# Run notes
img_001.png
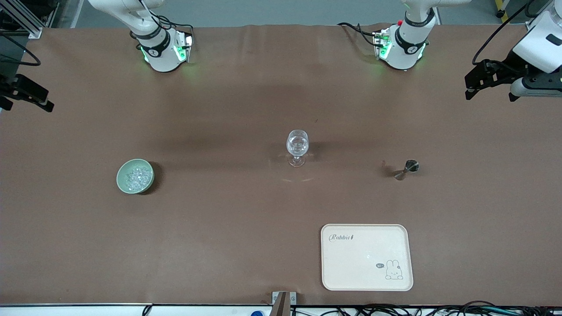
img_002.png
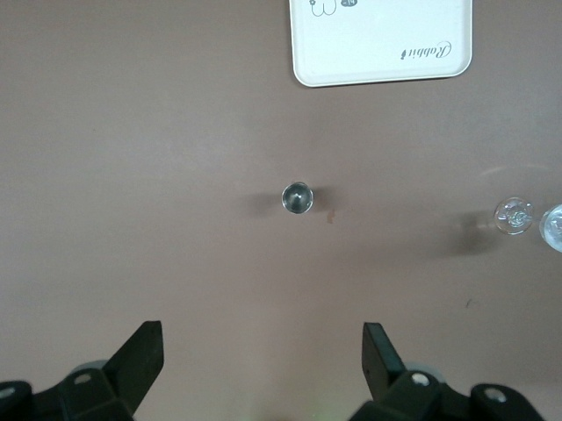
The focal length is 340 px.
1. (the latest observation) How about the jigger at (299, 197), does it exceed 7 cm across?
no
